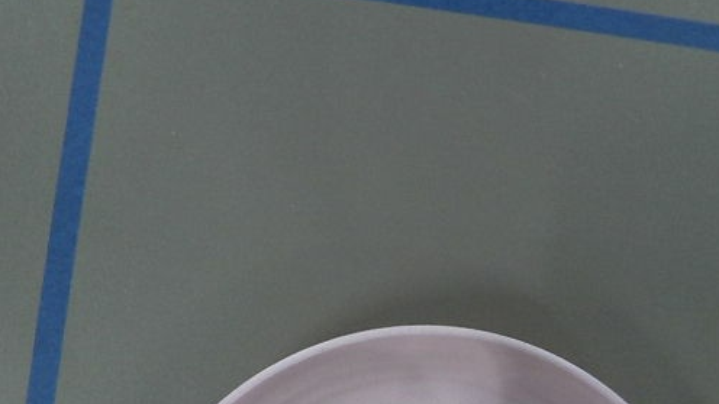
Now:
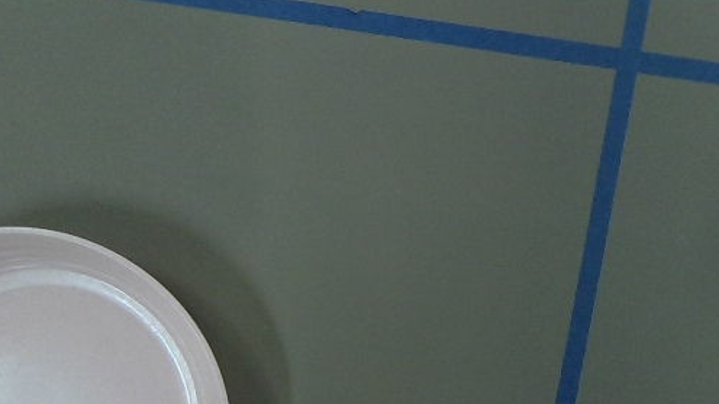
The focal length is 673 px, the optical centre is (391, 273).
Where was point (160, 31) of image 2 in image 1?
[586, 58]
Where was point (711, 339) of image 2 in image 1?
out of view
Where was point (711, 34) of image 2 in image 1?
out of view
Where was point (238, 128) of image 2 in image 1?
[686, 185]
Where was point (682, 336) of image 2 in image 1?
out of view
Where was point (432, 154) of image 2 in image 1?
out of view
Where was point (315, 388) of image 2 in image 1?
out of view
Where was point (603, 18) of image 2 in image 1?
out of view
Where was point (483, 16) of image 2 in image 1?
out of view
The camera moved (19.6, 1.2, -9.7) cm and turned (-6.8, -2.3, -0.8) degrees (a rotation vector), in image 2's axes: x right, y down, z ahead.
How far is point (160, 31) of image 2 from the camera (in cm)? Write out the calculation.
Match in image 1: (586, 58)
Lens distortion: small
Corrected for the turn = (586, 58) rotated by (6.8, 2.3, 0.8) degrees = (629, -34)
Shift in x = 629 - 160 = 469 px
Pixels from centre = 629 - 391 = 238 px
Depth = (focal length * move right - pixels from centre * move ahead) / shift = (673 * 19.6 - 238 * (-9.7)) / 469 = (13190.8 - (-2308.6)) / 469 = 15499.4 / 469 = 33.0 cm
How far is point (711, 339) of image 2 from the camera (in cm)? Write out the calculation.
Match in image 1: out of view, so can't triangulate
Estimated depth ≈ 34.6 cm
